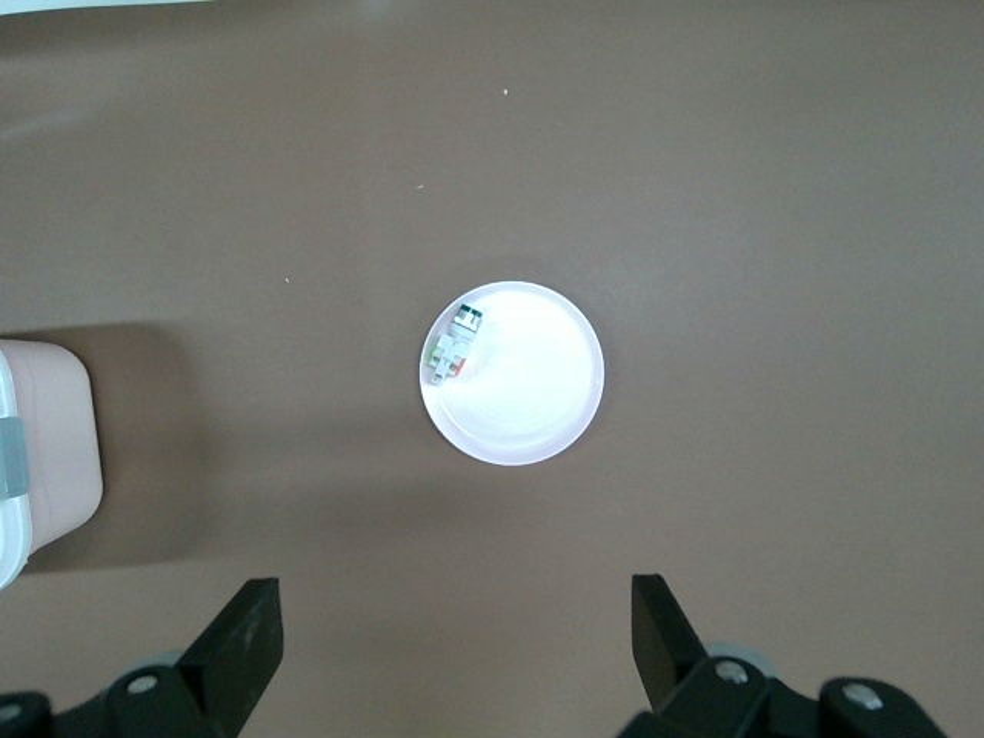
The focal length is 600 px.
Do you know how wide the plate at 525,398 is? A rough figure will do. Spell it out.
seven inches
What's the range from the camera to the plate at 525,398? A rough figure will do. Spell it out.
twenty-four inches
